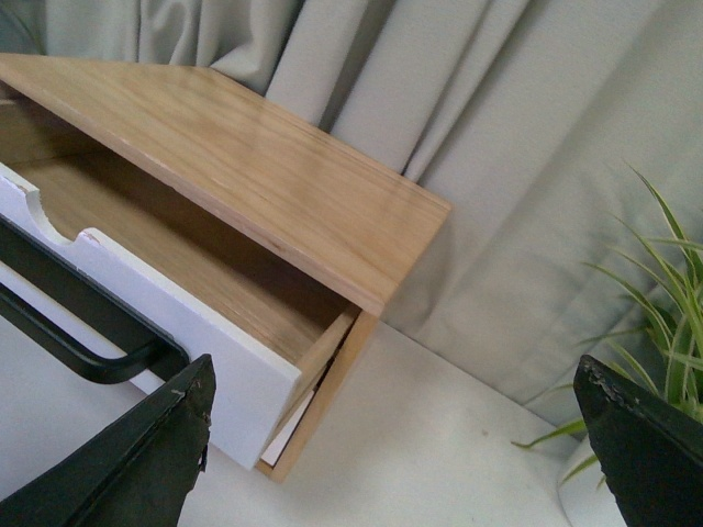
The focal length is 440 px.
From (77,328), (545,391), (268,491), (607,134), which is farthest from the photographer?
(545,391)

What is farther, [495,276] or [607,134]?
[495,276]

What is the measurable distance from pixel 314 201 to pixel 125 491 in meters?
0.297

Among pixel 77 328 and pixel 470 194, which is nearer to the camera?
pixel 77 328

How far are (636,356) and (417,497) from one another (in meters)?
0.289

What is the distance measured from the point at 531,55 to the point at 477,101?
0.065m

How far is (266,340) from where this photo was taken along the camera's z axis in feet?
1.031

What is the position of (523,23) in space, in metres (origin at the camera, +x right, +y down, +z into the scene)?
(0.169, -0.241, 0.426)

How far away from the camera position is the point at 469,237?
0.529m

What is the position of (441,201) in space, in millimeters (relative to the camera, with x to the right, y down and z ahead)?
(103, -78, 507)

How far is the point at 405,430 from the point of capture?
484 millimetres

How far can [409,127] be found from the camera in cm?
49.3

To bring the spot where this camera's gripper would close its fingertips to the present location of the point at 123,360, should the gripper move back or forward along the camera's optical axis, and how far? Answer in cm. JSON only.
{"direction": "forward", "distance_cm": 11.2}

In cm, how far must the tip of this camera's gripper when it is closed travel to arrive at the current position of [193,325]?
14.5

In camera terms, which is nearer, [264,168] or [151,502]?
[151,502]

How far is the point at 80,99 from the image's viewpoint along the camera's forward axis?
0.324 metres

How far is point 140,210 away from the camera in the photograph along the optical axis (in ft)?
1.253

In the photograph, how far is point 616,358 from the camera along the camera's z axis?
497 mm

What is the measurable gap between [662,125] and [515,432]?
0.387m

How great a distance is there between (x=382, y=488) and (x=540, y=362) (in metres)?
0.280

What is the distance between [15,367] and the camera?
0.361 meters

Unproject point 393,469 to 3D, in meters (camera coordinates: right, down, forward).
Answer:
(0.042, 0.201, 0.435)

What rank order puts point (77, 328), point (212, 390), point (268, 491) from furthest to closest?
point (268, 491), point (77, 328), point (212, 390)

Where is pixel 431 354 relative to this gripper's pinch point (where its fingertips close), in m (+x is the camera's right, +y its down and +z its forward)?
(0.104, 0.099, 0.520)

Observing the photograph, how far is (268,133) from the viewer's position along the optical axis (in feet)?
1.464

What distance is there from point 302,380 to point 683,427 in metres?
0.178

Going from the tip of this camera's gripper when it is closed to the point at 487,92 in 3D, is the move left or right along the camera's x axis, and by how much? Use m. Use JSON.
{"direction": "right", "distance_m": 0.135}
